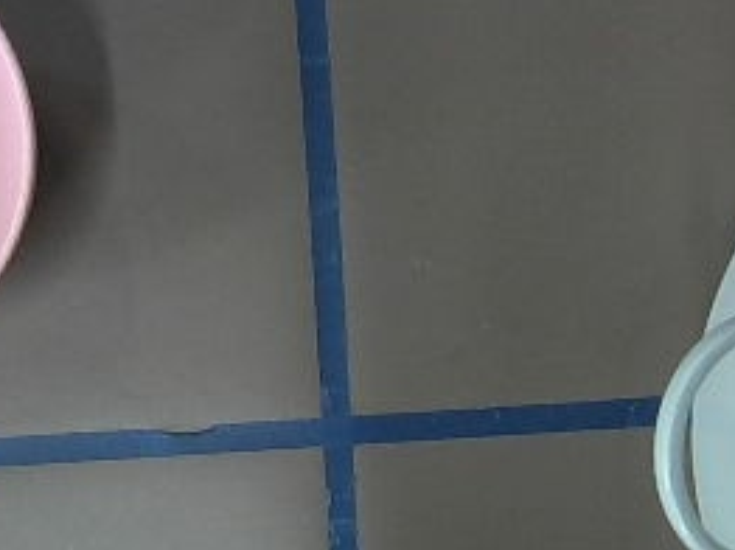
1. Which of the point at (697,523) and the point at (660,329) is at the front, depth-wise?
The nearer to the camera, of the point at (697,523) and the point at (660,329), is the point at (697,523).
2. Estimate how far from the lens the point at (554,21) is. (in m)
The point at (554,21) appears at a camera distance of 0.43 metres.
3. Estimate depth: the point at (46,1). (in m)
Along the camera's viewing axis, the point at (46,1) is 0.43 metres out.
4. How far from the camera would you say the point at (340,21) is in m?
From the viewpoint of this photo, the point at (340,21) is 0.43 metres away.
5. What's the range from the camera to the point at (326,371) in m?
Looking through the camera, the point at (326,371) is about 0.43 metres away.
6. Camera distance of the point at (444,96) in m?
In camera coordinates, the point at (444,96) has a depth of 0.43 metres.
